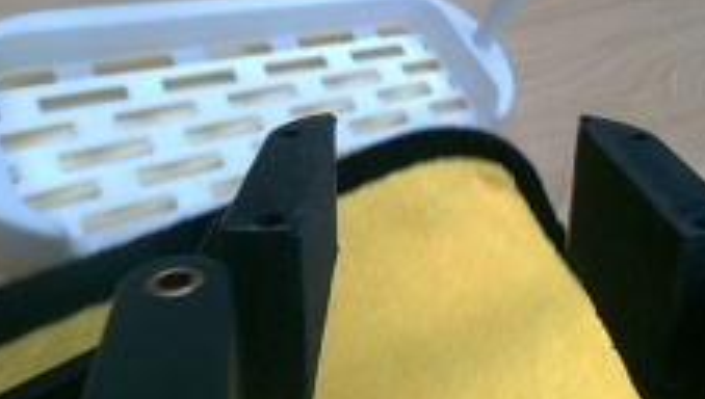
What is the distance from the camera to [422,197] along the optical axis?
194 mm

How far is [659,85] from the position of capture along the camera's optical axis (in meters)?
0.298

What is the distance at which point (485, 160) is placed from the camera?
8.07 inches

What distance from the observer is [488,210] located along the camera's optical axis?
20.0 cm

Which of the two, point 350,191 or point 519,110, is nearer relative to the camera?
point 350,191

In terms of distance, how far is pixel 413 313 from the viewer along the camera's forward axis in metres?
0.179

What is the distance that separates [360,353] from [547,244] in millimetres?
70

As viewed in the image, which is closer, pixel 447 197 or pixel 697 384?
pixel 697 384

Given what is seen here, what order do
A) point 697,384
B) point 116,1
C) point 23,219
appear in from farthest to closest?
1. point 116,1
2. point 23,219
3. point 697,384

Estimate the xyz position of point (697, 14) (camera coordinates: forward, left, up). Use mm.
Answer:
(352, -189, 101)

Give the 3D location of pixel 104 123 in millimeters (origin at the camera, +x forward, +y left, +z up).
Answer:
(176, 63, 20)

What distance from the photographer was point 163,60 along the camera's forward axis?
0.193m

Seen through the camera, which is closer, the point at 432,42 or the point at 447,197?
the point at 447,197

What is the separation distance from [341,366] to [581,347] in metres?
0.070

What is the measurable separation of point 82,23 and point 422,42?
0.114m

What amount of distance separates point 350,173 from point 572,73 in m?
0.142

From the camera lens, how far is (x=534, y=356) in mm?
184

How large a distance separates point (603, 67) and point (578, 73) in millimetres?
17

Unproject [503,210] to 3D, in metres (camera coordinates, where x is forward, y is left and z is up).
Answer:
(0.202, -0.045, -0.003)

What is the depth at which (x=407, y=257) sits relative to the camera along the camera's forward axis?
185mm

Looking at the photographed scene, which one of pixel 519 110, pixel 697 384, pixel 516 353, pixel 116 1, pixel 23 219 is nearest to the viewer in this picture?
pixel 697 384

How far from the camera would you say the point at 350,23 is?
22.6 centimetres

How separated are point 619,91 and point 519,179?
108mm
